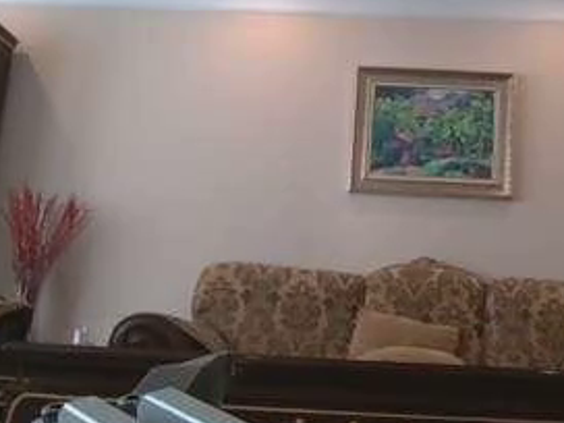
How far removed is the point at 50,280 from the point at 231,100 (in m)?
1.236

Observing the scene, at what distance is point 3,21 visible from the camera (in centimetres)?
443.1

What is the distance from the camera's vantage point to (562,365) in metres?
3.204

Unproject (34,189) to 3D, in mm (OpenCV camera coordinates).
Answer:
(-1213, -112, 4207)

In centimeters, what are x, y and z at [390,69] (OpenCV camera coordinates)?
(55.2, -71.8, 404.9)

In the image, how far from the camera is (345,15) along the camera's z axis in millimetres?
4174

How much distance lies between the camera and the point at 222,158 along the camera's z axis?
4.100 metres

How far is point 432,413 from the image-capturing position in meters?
1.663

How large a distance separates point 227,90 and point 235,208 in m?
0.619

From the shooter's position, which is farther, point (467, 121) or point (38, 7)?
point (38, 7)

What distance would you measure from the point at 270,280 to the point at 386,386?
1988 mm

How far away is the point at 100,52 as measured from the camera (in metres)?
4.319

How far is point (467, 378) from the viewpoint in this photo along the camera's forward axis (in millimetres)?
1640

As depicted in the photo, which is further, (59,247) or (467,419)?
(59,247)

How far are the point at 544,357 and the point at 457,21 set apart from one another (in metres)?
1.794

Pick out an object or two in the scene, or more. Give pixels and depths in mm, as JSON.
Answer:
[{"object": "table", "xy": [357, 386], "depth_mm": 1683}]

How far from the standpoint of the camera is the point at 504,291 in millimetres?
3494
